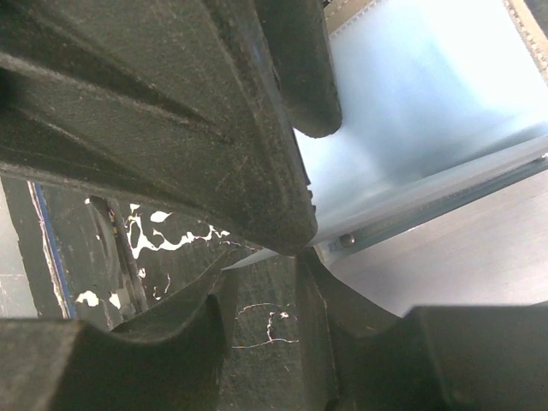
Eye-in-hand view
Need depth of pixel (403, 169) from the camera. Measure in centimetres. Pixel (403, 169) is at a depth of 12.9 centimetres.
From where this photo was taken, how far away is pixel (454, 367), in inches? Pixel (454, 367) is at a depth of 1.2 inches.
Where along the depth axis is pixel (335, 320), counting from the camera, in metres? The estimated depth of pixel (335, 320) from the camera is 0.075 metres.
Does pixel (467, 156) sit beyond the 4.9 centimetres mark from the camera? Yep
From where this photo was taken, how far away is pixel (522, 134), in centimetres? Seen from the camera, pixel (522, 134) lies at a depth of 11.1 centimetres.
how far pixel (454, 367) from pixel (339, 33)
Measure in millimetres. The estimated distance from pixel (339, 33) to pixel (454, 367) is 117 millimetres.
